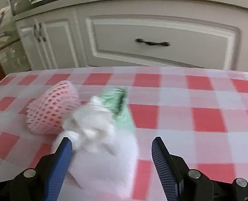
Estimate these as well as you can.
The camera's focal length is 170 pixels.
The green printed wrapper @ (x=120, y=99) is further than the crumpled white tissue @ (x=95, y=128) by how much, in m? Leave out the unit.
0.055
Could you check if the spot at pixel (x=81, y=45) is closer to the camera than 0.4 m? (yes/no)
No
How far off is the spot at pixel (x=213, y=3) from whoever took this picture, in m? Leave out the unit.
0.377
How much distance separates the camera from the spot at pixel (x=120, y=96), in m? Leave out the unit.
0.203
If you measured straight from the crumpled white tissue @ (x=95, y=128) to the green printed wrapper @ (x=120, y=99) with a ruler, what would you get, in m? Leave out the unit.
0.064
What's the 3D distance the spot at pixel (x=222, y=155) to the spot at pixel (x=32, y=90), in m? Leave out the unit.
0.425
